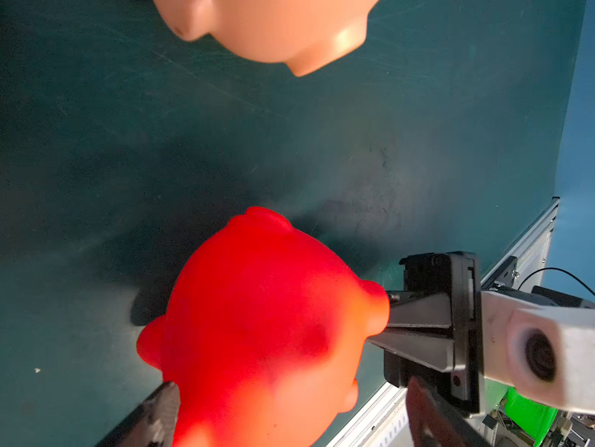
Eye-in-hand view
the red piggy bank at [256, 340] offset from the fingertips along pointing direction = 1 centimetre
